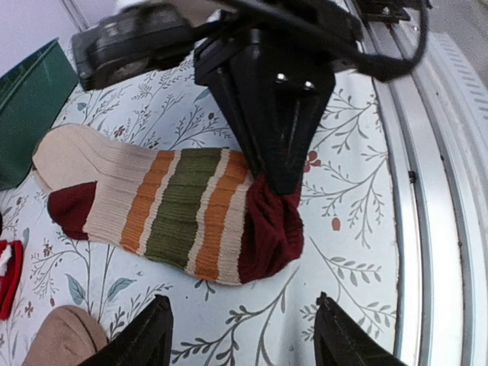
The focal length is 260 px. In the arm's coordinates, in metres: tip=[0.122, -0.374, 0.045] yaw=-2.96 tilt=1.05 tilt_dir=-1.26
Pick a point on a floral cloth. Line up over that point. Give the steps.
Floral cloth: pixel (258, 323)
Going straight down, the gripper lands at: (258, 316)
Offset right in the picture ≈ -0.001 m
Offset up in the picture ≈ -0.004 m
Picture right, in the arm's axes = (cos(yaw), sin(yaw)) = (cos(-2.96), sin(-2.96)) = (-0.984, -0.181)
Picture up, in the arm's axes = (-sin(yaw), cos(yaw)) = (0.181, -0.984)
Move = offset right × picture right + offset up × picture up = -0.001 × (-0.984, -0.181) + (-0.004) × (0.181, -0.984) = (0.000, 0.004) m
Goal = tip + move = (0.122, -0.374) + (0.000, 0.004) = (0.122, -0.370) m
Length of the move = √(0.000² + 0.004²) = 0.004 m
Lined up before the move (within 0.02 m)? 0.004 < 0.02, so yes
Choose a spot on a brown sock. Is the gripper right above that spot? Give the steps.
Brown sock: pixel (70, 335)
Going straight down, the gripper lands at: (258, 316)
Offset right in the picture ≈ -0.123 m
Offset up in the picture ≈ -0.026 m
Picture right, in the arm's axes = (cos(yaw), sin(yaw)) = (cos(-2.96), sin(-2.96)) = (-0.984, -0.181)
Picture up, in the arm's axes = (-sin(yaw), cos(yaw)) = (0.181, -0.984)
Move = offset right × picture right + offset up × picture up = -0.123 × (-0.984, -0.181) + (-0.026) × (0.181, -0.984) = (0.116, 0.048) m
Goal = tip + move = (0.122, -0.374) + (0.116, 0.048) = (0.238, -0.326) m
Length of the move = √(0.116² + 0.048²) = 0.126 m
Lined up (within 0.02 m)? 0.126 ≥ 0.02, so no
